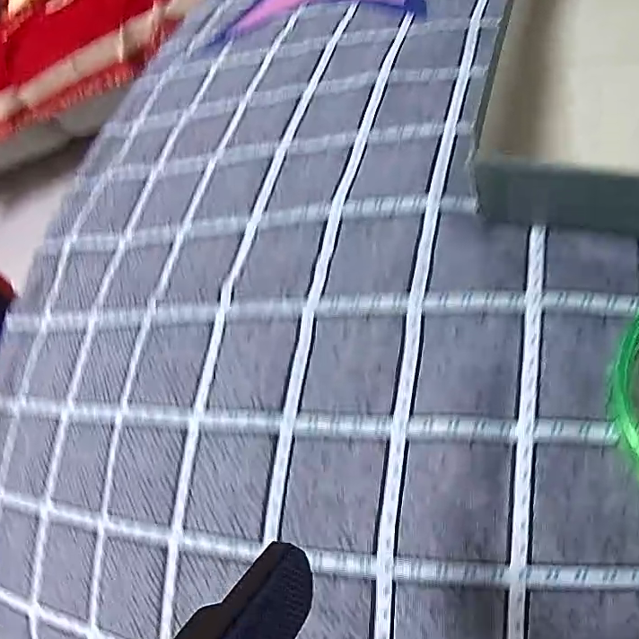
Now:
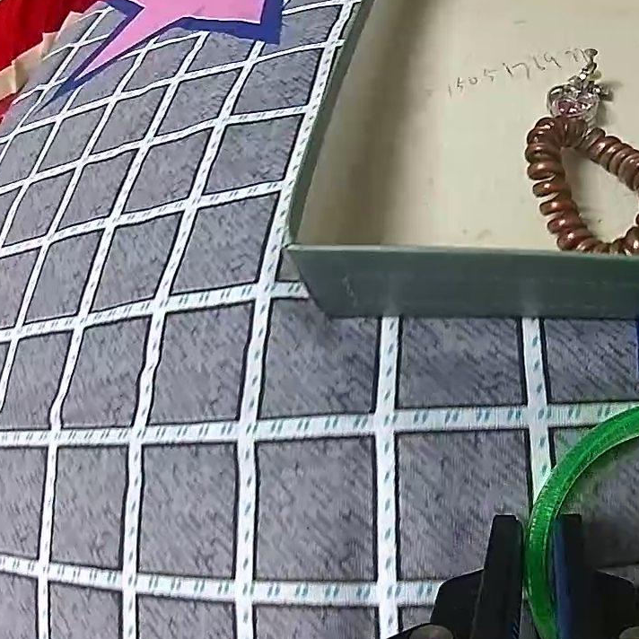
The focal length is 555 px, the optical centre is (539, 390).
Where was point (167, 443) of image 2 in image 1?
[338, 313]
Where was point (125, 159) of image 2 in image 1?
[291, 97]
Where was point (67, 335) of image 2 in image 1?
[240, 230]
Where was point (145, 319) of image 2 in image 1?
[322, 219]
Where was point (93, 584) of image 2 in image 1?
[249, 426]
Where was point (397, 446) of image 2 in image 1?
[542, 319]
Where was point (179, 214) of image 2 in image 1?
[351, 142]
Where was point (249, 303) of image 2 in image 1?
[420, 209]
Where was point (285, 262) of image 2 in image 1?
[452, 181]
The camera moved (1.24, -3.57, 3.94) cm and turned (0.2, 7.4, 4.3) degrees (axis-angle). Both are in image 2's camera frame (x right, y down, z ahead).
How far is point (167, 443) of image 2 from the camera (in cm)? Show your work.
Same point in image 1: (338, 313)
Lens distortion: too large to triangulate
Estimated depth ≈ 13.2 cm
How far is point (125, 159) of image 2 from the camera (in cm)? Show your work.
Same point in image 1: (291, 97)
Lens distortion: too large to triangulate
Estimated depth ≈ 16.9 cm
